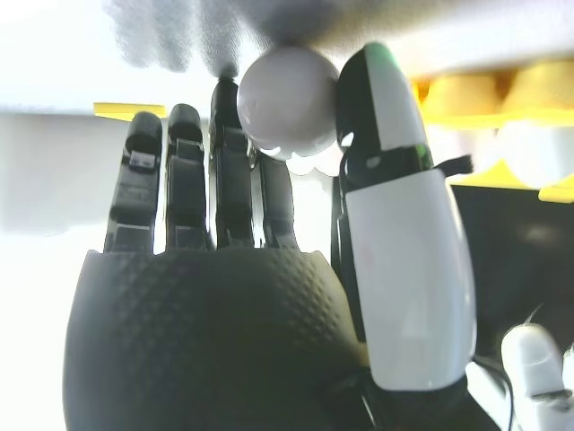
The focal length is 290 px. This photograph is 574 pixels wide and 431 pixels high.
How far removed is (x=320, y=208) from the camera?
19.81 inches

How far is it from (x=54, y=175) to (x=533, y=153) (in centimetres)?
38.5

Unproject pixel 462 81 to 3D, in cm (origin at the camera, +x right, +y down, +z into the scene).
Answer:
(8.9, -7.7, 14.2)

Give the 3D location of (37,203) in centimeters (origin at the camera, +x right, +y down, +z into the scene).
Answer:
(-25.4, -2.8, 27.6)

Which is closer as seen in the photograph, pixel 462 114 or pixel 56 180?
pixel 462 114

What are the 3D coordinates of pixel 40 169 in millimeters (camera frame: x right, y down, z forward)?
(-245, -61, 269)

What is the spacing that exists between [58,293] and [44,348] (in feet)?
0.206

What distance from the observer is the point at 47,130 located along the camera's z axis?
0.855 feet

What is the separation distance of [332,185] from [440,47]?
1.284 ft

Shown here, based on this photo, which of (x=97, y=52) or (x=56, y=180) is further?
(x=56, y=180)

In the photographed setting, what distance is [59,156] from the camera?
0.275 meters

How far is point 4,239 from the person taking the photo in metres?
0.266

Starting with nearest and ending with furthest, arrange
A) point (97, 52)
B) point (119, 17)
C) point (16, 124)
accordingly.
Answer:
1. point (119, 17)
2. point (97, 52)
3. point (16, 124)

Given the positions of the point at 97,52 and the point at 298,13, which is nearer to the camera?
the point at 298,13

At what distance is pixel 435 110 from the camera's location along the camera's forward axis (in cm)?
14.9

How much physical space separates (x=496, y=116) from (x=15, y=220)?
0.398 meters

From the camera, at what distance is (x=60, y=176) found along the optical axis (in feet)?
0.924

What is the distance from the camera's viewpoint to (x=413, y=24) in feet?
0.319

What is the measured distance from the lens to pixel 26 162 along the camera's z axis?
0.260 m

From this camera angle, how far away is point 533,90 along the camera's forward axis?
121mm

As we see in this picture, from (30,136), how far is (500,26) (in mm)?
356

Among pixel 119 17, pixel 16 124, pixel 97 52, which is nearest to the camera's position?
pixel 119 17

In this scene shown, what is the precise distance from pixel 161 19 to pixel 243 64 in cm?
5.0
